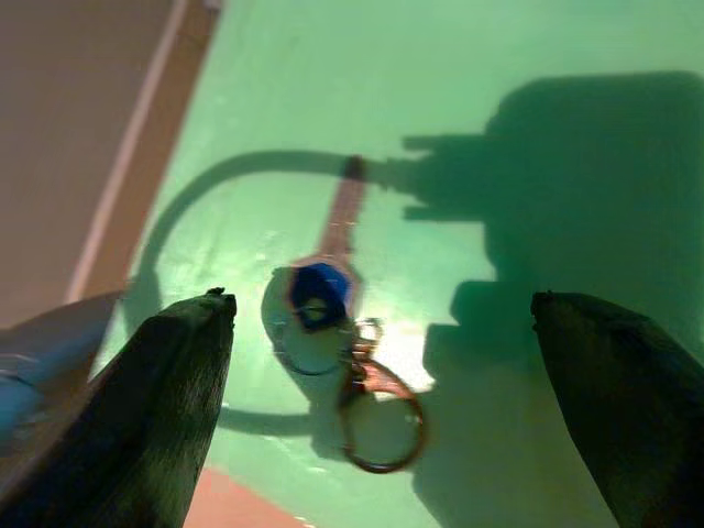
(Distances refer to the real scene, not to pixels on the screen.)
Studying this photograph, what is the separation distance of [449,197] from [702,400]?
6.9cm

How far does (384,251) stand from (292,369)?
0.041 meters

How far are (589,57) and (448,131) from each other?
0.038m

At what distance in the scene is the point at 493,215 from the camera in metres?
0.112

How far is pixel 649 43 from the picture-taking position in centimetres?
10.5

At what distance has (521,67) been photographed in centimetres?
11.1

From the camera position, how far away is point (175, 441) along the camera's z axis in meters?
0.068

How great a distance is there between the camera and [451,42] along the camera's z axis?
0.115m

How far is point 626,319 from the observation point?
7.8cm

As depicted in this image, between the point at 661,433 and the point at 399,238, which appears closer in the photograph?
the point at 661,433

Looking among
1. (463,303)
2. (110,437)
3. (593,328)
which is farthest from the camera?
(463,303)

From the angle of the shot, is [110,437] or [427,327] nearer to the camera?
[110,437]

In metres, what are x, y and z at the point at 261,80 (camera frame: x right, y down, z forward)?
(-0.026, -0.051, 0.125)

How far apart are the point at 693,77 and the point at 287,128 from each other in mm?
100

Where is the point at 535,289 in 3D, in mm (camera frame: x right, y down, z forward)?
(44, 7, 108)

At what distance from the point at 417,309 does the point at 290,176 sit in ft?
0.165

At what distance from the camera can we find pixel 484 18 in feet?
0.373

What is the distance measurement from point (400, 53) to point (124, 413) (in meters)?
0.105

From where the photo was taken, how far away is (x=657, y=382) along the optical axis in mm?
65

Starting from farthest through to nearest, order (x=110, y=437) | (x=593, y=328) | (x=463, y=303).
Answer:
(x=463, y=303) → (x=593, y=328) → (x=110, y=437)

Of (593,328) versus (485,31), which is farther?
(485,31)

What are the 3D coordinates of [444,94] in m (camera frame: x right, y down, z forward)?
(0.024, -0.044, 0.115)

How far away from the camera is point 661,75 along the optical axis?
0.104 metres
